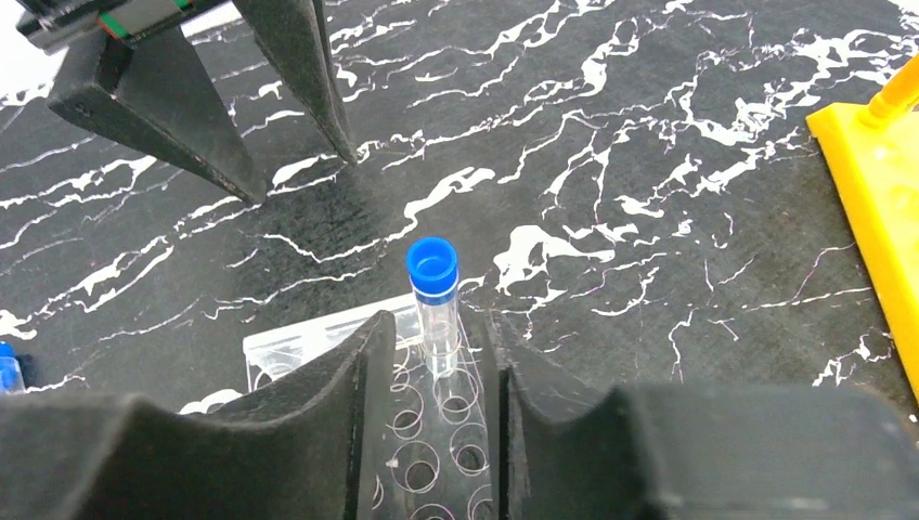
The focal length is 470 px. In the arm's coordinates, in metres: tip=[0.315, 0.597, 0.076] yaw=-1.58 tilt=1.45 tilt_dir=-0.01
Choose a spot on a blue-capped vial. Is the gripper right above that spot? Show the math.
Blue-capped vial: at (431, 262)
Spot straight below the gripper: (435, 320)
Offset right in the image ≈ 0.000 m
Offset up in the image ≈ -0.001 m
Image right, in the arm's axes = (cos(yaw), sin(yaw)) = (cos(-1.58), sin(-1.58)) = (-0.009, -1.000)
Image up, in the arm's axes = (-sin(yaw), cos(yaw)) = (1.000, -0.009)
Move = offset right · image right + offset up · image up = 0.000 · (-0.009, -1.000) + (-0.001) · (1.000, -0.009) = (-0.001, 0.000) m
Goal = tip + move = (0.315, 0.597) + (-0.001, 0.000) = (0.314, 0.597) m
Distance to move = √((-0.001)² + 0.000²) = 0.001 m
Lined up (within 0.02 m)? 0.001 < 0.02, so yes
